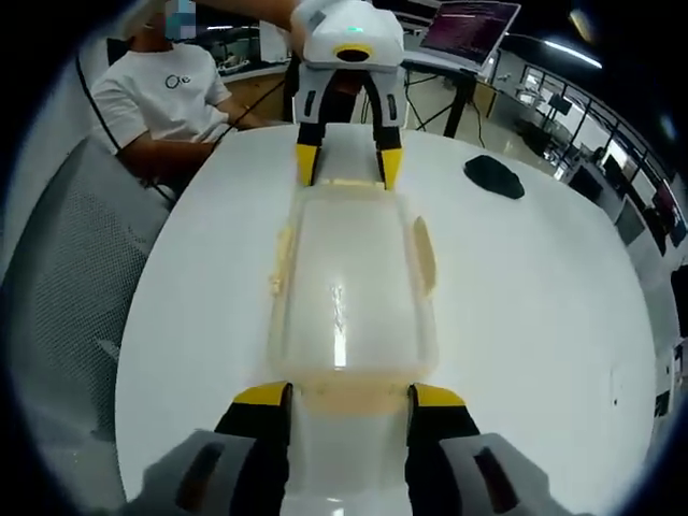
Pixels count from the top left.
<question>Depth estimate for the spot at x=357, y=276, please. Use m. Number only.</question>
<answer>0.173</answer>
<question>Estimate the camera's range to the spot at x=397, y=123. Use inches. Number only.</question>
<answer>6.8</answer>
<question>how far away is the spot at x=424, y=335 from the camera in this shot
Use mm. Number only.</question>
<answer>150</answer>
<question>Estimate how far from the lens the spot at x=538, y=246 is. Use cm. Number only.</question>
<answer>21.0</answer>
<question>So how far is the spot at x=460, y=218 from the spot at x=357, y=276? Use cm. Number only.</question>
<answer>13.9</answer>
